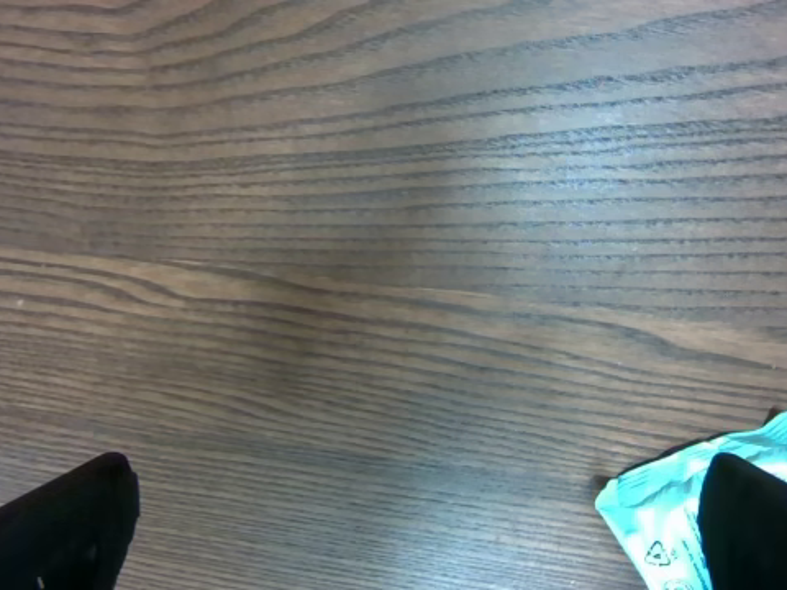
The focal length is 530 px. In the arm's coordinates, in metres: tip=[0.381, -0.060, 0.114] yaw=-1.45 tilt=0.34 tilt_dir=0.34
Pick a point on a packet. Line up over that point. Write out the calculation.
Packet: at (646, 502)
Going straight down, the gripper lands at: (430, 343)
Offset right in the image ≈ 0.087 m
Offset up in the image ≈ -0.063 m
Image right, in the arm's axes = (cos(yaw), sin(yaw)) = (cos(-1.45), sin(-1.45)) = (0.121, -0.993)
Image up, in the arm's axes = (-sin(yaw), cos(yaw)) = (0.993, 0.121)
Move = offset right × image right + offset up × image up = 0.087 × (0.121, -0.993) + (-0.063) × (0.993, 0.121) = (-0.052, -0.094) m
Target = tip + move = (0.381, -0.060) + (-0.052, -0.094) = (0.329, -0.154) m
Distance to move = √((-0.052)² + (-0.094)²) = 0.107 m
Lined up already (within 0.02 m)? 0.107 ≥ 0.02, so no
